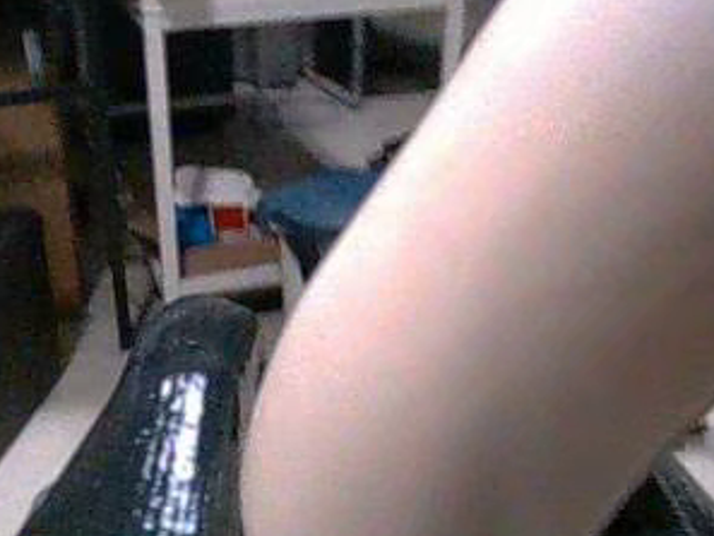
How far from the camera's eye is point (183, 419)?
63 mm

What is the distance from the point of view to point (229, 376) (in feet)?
0.229

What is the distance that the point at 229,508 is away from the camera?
6.0 cm

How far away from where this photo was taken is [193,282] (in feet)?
4.823

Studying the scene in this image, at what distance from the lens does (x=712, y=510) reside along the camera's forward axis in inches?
2.64

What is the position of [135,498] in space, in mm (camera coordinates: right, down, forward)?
(-13, 14, 56)

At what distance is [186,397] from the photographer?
2.58 inches

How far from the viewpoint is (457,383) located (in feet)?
0.189

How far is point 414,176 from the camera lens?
0.062 meters

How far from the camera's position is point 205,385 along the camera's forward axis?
0.067m

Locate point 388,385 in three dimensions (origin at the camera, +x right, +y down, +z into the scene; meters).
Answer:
(0.002, 0.007, 0.059)
